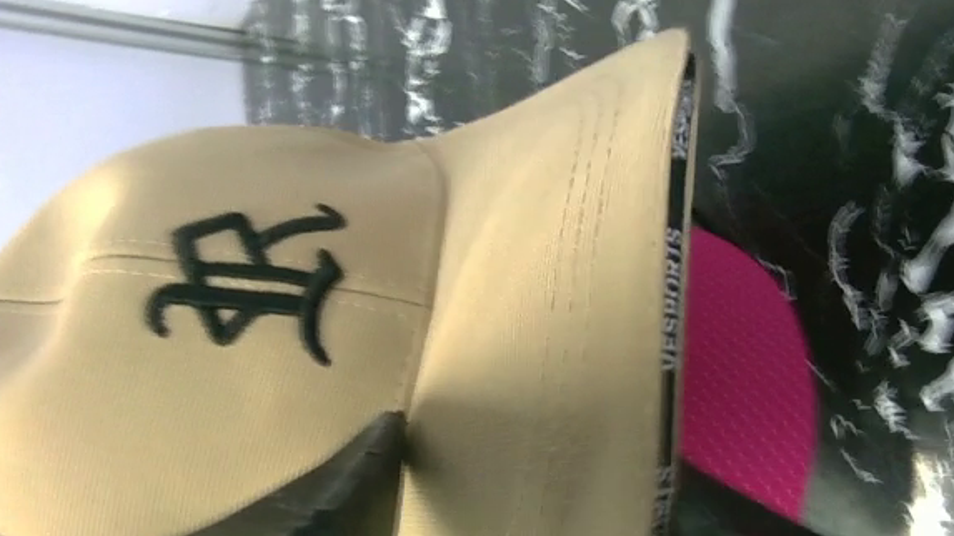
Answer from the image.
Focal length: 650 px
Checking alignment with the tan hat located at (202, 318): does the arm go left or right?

Left, that's it.

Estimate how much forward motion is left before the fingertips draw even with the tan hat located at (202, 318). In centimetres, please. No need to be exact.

Estimated 2 centimetres.

